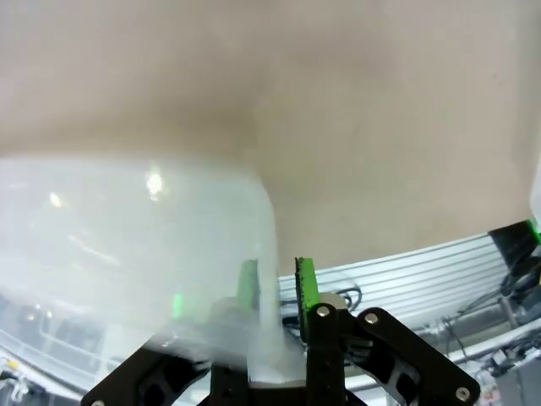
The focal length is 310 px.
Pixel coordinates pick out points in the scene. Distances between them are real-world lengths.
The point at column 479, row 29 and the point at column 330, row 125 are 0.11 m apart.
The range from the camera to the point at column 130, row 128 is 0.17 m.
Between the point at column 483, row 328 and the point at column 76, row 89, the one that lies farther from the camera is the point at column 483, row 328.
